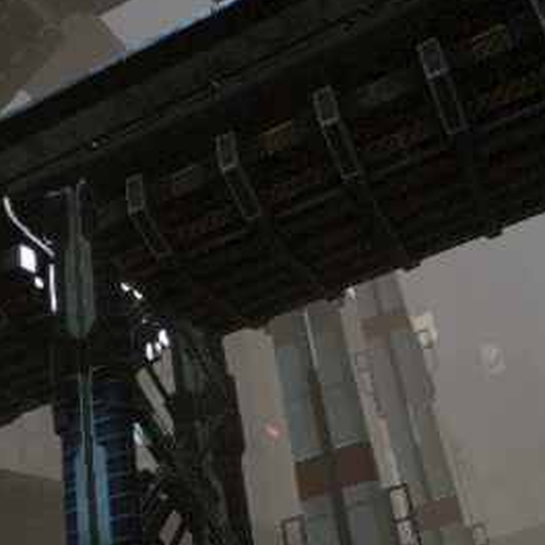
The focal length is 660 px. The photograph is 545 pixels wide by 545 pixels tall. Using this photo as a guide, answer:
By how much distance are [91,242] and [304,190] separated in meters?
3.12

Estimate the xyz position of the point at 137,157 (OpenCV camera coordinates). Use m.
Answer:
(-1.62, -1.37, 9.28)

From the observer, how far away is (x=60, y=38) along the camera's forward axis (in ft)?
97.5

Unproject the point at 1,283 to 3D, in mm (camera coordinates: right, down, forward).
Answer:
(-3597, 269, 9962)

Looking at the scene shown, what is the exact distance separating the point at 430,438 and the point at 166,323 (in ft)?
63.0

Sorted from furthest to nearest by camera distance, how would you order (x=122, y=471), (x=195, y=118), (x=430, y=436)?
(x=430, y=436), (x=195, y=118), (x=122, y=471)

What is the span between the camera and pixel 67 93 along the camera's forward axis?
30.3ft

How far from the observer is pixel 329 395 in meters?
17.9

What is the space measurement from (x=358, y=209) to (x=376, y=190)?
481mm

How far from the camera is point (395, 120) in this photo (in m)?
8.08

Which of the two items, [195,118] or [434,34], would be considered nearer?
[434,34]

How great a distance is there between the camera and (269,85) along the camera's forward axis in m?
8.63

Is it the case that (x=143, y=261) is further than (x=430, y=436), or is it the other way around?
(x=430, y=436)

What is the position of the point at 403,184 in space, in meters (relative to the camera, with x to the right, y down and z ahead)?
(1.67, -1.04, 8.30)

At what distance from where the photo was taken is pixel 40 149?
995cm

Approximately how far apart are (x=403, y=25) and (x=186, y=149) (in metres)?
3.09

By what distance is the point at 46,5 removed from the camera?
95.5ft

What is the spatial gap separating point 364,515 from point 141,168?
10693mm

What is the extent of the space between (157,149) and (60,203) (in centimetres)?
207

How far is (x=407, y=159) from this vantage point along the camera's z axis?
8.13 meters

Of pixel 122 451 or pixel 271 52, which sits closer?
pixel 122 451

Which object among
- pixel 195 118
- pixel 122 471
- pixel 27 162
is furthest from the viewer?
pixel 27 162

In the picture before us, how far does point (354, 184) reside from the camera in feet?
27.0
